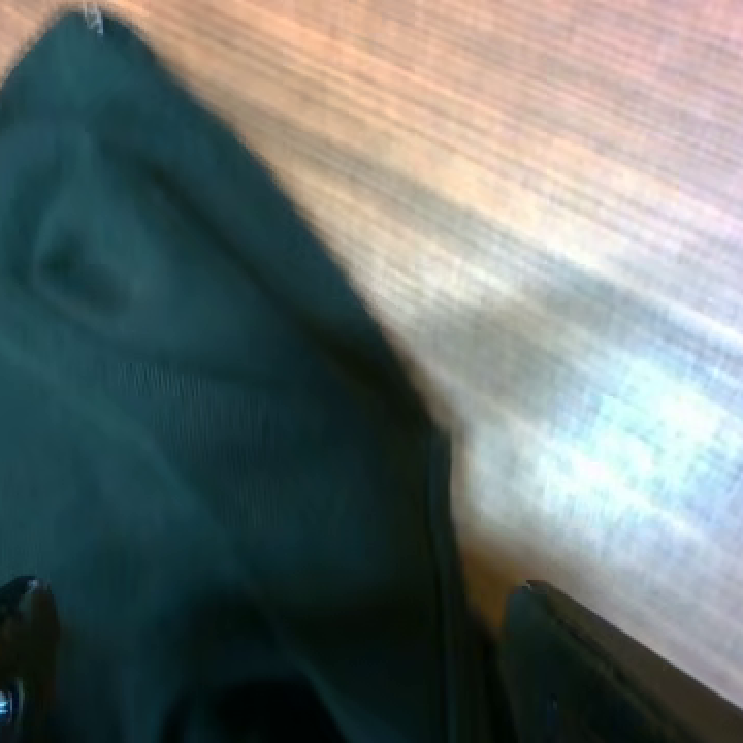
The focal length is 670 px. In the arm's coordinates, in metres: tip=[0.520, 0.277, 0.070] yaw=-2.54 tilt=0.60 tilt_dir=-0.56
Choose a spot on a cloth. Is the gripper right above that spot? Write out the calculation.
Cloth: pixel (180, 461)
Going straight down, the gripper lands at: (332, 563)
Offset right in the image: about -0.030 m
Offset up in the image: about 0.020 m
Image right, in the arm's axes = (cos(yaw), sin(yaw)) = (cos(-2.54), sin(-2.54)) = (-0.824, -0.566)
Image up, in the arm's axes = (-sin(yaw), cos(yaw)) = (0.566, -0.824)
Move = offset right * image right + offset up * image up = -0.030 * (-0.824, -0.566) + 0.020 * (0.566, -0.824) = (0.036, 0.001) m
New position = tip + move = (0.520, 0.277) + (0.036, 0.001) = (0.556, 0.278) m
Distance to move = sqrt(0.036^2 + 0.001^2) = 0.036 m
Lined up (within 0.02 m)? 0.036 >= 0.02, so no
